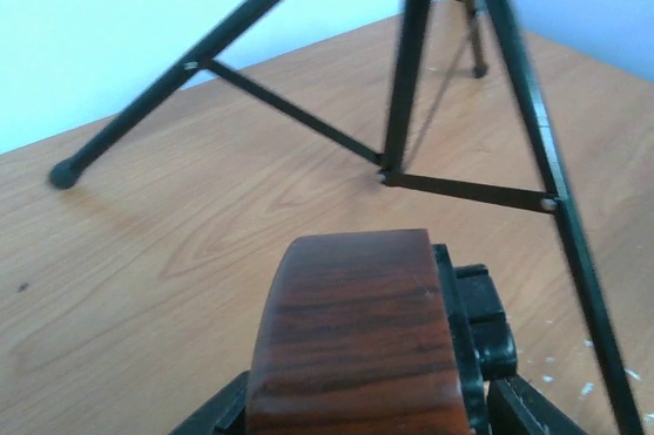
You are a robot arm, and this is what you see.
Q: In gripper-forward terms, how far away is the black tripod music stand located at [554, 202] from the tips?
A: Approx. 140 mm
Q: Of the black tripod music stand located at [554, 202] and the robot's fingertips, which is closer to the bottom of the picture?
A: The robot's fingertips
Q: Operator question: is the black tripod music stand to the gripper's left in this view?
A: No
